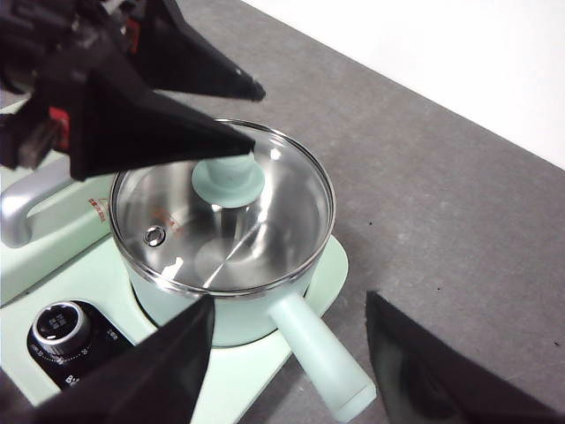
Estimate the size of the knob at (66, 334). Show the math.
True size: about 3.8 cm
Edge pixels: (46, 307), (78, 350)
Size in the image = sqrt((78 - 46)^2 + (350 - 307)^2) = 54 px
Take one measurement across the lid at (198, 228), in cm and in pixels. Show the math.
True size: about 15.5 cm
Edge pixels: (130, 264), (320, 166)
Size in the image = sqrt((320 - 130)^2 + (264 - 166)^2) = 214 px
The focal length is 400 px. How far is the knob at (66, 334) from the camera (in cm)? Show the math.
Distance from the camera = focal length * true size / size in the image = 400 * 3.8 / 54 = 28.1 cm
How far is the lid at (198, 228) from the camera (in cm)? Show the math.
Distance from the camera = focal length * true size / size in the image = 400 * 15.5 / 214 = 29.0 cm
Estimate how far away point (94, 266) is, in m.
0.332
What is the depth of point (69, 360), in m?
0.283
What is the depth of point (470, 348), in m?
0.394
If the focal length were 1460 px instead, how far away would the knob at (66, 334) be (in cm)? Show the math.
Distance from the camera = focal length * true size / size in the image = 1460 * 3.8 / 54 = 102.7 cm
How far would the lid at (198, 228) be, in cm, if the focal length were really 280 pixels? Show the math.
Distance from the camera = focal length * true size / size in the image = 280 * 15.5 / 214 = 20.3 cm
